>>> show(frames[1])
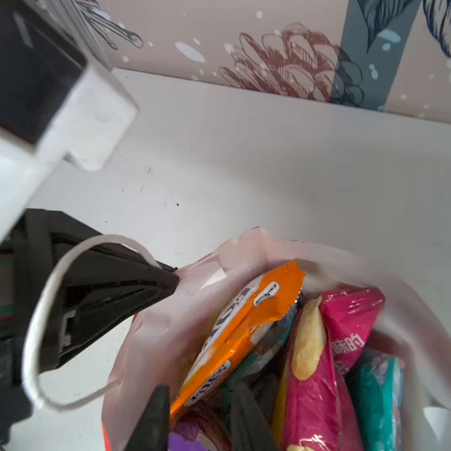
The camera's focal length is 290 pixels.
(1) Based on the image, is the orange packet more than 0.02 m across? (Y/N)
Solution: Y.
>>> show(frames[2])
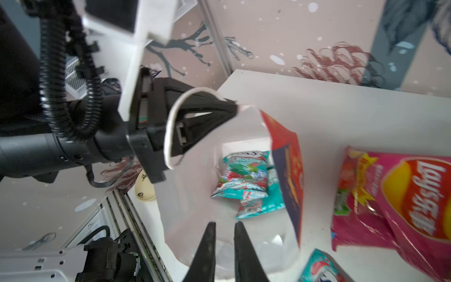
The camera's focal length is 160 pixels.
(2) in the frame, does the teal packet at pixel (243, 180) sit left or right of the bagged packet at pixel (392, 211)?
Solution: Left.
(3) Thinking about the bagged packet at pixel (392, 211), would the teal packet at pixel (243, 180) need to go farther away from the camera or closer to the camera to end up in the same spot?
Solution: Closer.
